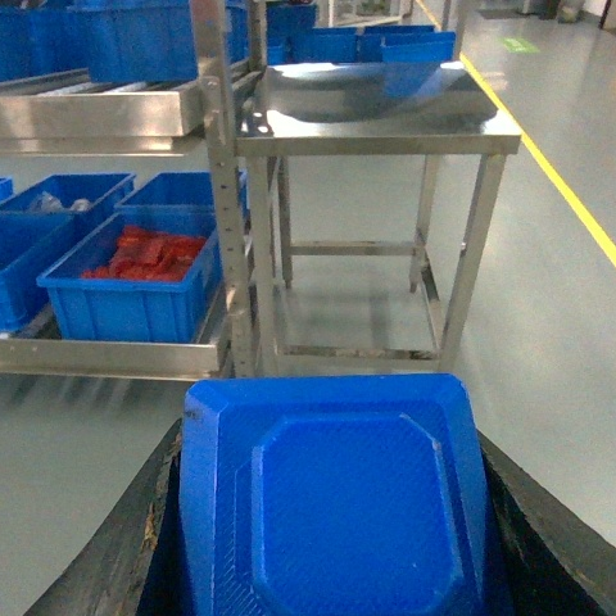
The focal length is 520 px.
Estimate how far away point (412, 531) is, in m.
0.07
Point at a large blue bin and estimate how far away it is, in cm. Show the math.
Position in the image: (335, 493)
Opposite edges: (180, 495), (488, 495)
Apparent size = 488 - 180 = 308 px
Actual size ≈ 4.4 cm
Distance from the camera = focal length * actual size / apparent size = 520 * 4.4 / 308 = 7.4 cm
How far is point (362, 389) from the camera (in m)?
0.08
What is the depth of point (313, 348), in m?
1.42
